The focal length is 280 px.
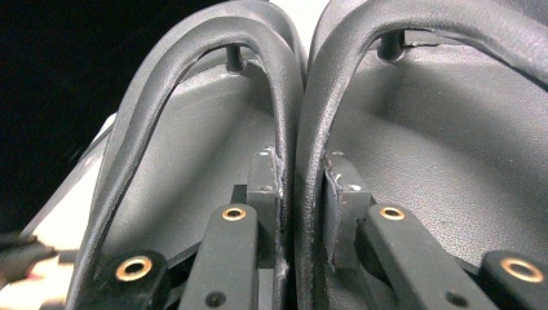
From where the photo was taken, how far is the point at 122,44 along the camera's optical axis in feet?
3.59

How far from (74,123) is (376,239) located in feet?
4.65

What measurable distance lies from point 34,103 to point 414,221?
1345 mm

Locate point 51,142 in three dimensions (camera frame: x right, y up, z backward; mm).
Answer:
(-919, 50, -1152)

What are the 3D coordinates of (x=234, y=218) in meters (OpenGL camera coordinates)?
(-0.010, -0.016, -0.070)

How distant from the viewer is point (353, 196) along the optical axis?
76 mm

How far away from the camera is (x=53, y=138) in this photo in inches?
45.28

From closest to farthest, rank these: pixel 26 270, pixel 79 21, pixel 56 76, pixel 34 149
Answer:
pixel 26 270 < pixel 79 21 < pixel 56 76 < pixel 34 149

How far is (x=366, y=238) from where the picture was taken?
71 mm

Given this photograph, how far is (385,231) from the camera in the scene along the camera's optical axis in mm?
64

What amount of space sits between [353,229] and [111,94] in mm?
1365

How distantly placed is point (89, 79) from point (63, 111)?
17.1 centimetres

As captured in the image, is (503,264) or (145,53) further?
(145,53)

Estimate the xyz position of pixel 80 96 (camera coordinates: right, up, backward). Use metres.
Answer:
(-0.778, 0.237, -1.127)

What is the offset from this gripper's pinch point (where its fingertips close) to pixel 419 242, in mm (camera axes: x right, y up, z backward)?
(23, -12, 52)

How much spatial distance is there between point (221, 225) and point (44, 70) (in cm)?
125.8

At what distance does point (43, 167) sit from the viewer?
3.852ft

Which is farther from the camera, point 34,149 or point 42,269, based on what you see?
point 34,149

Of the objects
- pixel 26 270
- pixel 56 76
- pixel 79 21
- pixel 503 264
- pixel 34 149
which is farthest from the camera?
pixel 34 149

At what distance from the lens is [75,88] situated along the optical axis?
1.10 metres

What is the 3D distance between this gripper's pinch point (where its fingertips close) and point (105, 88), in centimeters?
130.8

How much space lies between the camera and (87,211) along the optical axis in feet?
1.31

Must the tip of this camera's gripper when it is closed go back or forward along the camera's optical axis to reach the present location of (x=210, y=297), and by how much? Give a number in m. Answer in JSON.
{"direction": "back", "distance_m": 0.064}

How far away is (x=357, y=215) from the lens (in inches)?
3.03

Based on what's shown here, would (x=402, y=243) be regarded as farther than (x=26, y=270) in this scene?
No

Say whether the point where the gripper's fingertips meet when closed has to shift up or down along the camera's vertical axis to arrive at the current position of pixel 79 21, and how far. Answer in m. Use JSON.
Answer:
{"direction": "up", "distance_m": 0.465}

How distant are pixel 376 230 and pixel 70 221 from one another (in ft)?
1.53
